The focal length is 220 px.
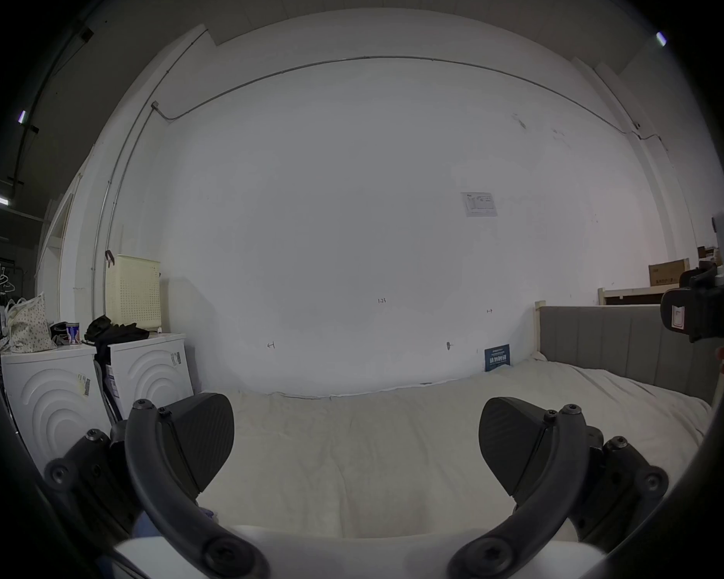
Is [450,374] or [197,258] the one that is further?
[197,258]

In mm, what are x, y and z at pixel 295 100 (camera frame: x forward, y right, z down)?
(1262, -520, -1501)

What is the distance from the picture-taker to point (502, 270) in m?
1.137

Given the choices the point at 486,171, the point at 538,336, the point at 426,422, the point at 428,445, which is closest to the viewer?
the point at 428,445

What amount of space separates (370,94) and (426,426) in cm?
204.7

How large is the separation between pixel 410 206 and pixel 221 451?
4.221ft

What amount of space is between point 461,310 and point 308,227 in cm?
97.6

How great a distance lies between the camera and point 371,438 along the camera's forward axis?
0.616m

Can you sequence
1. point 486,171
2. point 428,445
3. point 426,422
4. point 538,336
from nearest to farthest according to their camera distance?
point 428,445, point 426,422, point 538,336, point 486,171

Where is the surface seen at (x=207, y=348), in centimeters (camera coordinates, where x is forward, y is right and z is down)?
(118.9, -101.4, 39.1)

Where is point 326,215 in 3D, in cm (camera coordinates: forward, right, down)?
(119.7, -19.9, -42.4)

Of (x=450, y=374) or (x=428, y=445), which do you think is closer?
(x=428, y=445)

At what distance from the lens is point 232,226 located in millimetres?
1223

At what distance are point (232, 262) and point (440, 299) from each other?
1249 mm

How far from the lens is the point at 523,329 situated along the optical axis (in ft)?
3.625

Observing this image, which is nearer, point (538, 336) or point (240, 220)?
point (538, 336)

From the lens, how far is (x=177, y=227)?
125.6cm

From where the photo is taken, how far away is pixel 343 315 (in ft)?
3.802

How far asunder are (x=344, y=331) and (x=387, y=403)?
0.437m

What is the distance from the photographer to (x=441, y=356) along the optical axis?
3.673 ft

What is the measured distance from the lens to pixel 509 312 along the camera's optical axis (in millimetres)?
1118

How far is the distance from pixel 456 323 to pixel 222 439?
1.215 meters

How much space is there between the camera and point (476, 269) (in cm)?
114.6
